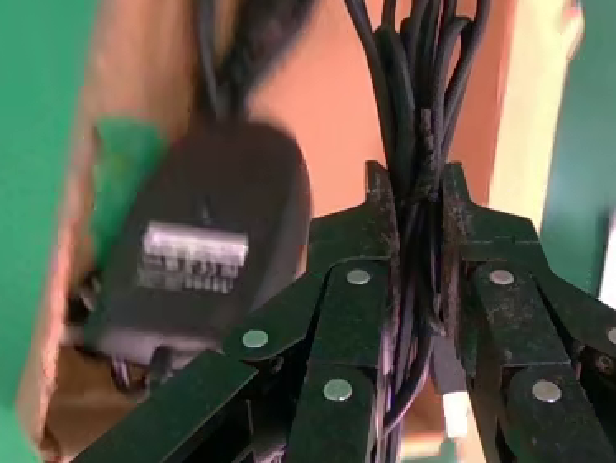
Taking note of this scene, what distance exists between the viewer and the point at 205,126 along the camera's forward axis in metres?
0.28

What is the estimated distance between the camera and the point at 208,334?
24.9 cm

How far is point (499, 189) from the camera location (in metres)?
0.35

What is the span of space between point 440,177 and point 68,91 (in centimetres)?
17.8

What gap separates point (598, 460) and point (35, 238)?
23.8cm

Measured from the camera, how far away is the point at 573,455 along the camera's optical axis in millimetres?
78

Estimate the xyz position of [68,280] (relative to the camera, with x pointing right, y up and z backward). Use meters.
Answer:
(-0.085, -0.017, -0.269)

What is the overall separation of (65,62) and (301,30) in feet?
0.31

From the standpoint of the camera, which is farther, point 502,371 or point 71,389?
point 71,389

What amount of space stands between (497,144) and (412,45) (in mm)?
213

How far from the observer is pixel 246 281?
0.25 meters

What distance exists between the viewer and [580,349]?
0.10 metres

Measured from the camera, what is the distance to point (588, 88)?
106.1 centimetres

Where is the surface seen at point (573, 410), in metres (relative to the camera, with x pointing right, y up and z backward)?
(0.031, -0.021, -0.084)

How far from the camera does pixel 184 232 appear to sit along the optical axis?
0.26 metres

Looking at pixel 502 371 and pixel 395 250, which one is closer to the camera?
pixel 502 371

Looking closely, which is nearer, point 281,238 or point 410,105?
point 410,105

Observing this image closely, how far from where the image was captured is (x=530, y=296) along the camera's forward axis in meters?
0.11

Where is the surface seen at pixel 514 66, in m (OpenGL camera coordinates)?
(0.103, 0.082, -0.348)

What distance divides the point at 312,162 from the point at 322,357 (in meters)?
0.24

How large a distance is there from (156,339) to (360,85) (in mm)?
160

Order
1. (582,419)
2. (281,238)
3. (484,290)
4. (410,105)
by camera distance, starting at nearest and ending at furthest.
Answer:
1. (582,419)
2. (484,290)
3. (410,105)
4. (281,238)

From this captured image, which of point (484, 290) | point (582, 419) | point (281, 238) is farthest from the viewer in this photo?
point (281, 238)
